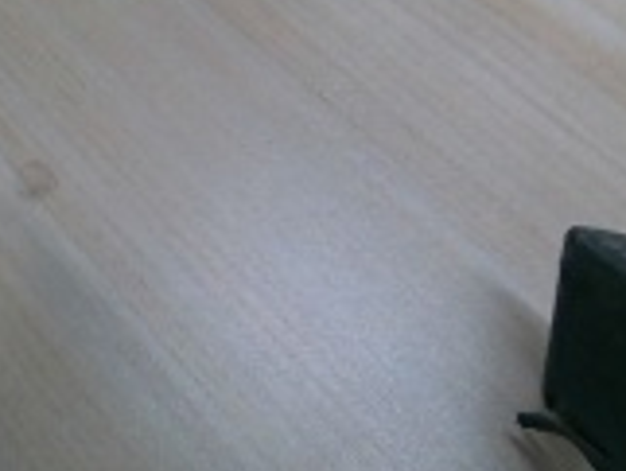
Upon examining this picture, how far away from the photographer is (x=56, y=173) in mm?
118

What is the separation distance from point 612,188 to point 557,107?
14mm

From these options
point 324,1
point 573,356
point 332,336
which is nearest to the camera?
point 573,356

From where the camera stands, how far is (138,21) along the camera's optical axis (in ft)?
0.43

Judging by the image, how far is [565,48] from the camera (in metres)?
0.13

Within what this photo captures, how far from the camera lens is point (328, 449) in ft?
0.35

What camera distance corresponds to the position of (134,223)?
0.382 feet

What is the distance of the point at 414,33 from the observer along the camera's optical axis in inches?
5.22

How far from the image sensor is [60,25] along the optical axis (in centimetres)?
12.9

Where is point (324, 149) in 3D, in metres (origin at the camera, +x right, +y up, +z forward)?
(0.001, 0.012, 0.123)

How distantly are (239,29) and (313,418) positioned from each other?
0.06 m

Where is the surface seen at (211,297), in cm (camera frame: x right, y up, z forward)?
(-1.4, -0.8, 11.3)

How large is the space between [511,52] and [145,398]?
74 millimetres

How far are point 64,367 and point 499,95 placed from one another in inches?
2.89

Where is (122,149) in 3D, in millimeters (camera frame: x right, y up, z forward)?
(-28, 12, 121)

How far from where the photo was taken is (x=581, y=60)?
0.13 meters

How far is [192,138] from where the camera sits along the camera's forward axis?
122 millimetres

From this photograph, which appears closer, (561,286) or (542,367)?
(561,286)

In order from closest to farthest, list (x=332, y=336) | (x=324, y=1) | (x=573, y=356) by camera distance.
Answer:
(x=573, y=356), (x=332, y=336), (x=324, y=1)

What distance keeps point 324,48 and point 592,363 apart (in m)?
0.06

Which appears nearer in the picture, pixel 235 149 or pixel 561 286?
pixel 561 286

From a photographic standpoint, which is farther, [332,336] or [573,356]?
[332,336]

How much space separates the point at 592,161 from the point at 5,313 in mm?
84
